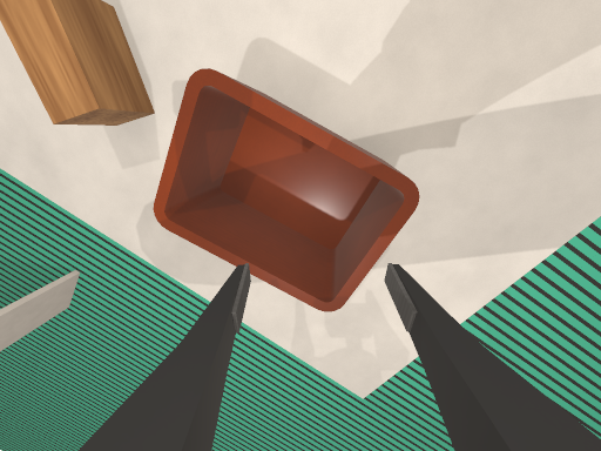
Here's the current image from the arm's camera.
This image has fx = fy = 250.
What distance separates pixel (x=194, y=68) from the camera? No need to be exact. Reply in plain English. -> The camera is 8 in from pixel (x=194, y=68).
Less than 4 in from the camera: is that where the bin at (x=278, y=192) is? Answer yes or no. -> no
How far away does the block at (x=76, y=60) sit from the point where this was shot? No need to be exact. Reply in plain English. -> Depth: 6 in.
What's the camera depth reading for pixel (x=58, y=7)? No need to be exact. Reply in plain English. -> Estimated at 6 in.
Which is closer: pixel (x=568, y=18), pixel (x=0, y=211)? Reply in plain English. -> Pixel (x=568, y=18) is in front.
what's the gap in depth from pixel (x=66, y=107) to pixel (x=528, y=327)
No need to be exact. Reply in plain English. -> Something like 43 in.
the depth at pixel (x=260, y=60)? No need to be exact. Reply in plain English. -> Approximately 8 in.
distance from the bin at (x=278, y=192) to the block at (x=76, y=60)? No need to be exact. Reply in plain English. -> The distance is about 6 in.
